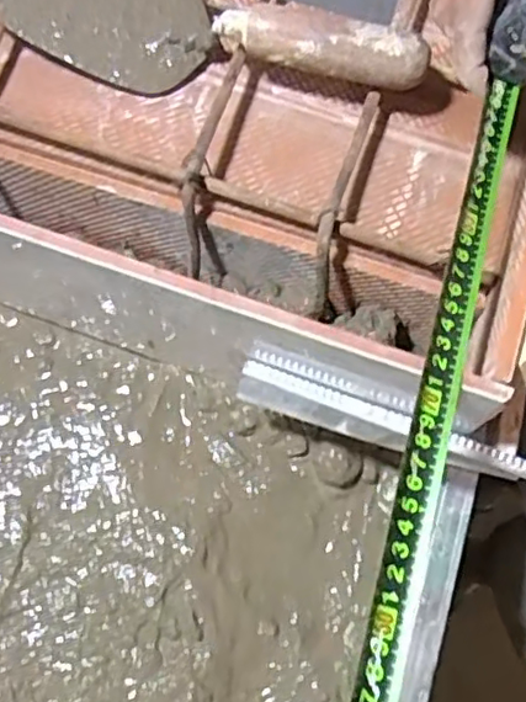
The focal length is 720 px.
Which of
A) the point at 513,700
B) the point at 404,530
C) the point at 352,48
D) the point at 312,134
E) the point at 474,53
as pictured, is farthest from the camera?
the point at 513,700

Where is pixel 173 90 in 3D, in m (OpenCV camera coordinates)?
(-0.061, -0.176, 0.476)

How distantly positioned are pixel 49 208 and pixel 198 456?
20.8 centimetres

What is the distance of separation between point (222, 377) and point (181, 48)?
225 millimetres

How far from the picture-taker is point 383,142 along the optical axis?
1.540ft

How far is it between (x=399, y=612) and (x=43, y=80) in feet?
1.30

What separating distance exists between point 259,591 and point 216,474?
0.08 m

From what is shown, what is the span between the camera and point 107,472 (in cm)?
48.9

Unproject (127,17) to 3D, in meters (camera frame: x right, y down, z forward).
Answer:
(-0.091, -0.224, 0.470)

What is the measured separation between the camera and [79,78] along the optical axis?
480 mm

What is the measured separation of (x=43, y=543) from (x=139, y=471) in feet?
0.24

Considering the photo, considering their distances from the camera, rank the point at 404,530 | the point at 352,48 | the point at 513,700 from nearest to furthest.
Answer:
the point at 404,530 < the point at 352,48 < the point at 513,700

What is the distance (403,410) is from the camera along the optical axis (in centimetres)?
41.8

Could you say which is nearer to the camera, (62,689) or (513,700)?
(62,689)

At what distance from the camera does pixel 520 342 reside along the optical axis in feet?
1.17

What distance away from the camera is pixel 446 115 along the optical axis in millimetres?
478

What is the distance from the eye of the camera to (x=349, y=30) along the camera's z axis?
0.42m

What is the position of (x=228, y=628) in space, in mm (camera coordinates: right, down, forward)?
(-22, 174, 469)

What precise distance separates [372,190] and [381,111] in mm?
58

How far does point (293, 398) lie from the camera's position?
42.3cm

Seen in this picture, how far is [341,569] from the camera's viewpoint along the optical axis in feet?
1.59

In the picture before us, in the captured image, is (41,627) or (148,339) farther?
(148,339)
